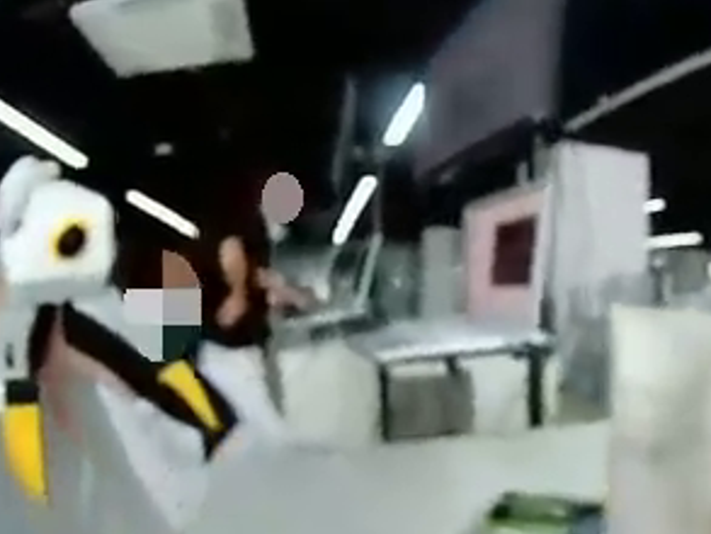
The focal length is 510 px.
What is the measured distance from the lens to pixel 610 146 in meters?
4.213

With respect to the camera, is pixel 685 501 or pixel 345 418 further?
pixel 345 418

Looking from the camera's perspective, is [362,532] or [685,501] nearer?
[685,501]

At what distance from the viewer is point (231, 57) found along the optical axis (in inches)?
114.45

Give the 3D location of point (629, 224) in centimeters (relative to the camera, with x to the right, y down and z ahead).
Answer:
(228.2, -45.1, 396.9)

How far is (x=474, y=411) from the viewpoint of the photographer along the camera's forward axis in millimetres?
1905

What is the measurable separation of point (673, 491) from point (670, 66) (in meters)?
3.900

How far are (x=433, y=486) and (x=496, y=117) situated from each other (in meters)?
0.551

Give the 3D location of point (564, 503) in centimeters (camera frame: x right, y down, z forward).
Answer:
(18.3, 21.2, 39.8)

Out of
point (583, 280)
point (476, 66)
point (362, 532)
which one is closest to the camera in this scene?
point (362, 532)

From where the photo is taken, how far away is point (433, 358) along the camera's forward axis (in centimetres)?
71.3

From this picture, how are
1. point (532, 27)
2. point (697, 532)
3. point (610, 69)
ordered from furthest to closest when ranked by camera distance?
point (610, 69) > point (532, 27) > point (697, 532)

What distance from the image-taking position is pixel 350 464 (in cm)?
58.6

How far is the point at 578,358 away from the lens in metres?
3.955

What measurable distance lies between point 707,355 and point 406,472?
46.9 centimetres

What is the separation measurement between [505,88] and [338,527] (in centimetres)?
65.2

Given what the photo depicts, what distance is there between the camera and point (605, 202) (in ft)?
13.375

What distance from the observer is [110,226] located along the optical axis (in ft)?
1.007

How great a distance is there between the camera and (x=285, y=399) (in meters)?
1.937

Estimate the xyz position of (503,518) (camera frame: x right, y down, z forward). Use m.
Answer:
(0.119, 0.211, 0.383)

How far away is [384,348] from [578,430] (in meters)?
0.308

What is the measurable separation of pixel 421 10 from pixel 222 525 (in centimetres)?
315.7
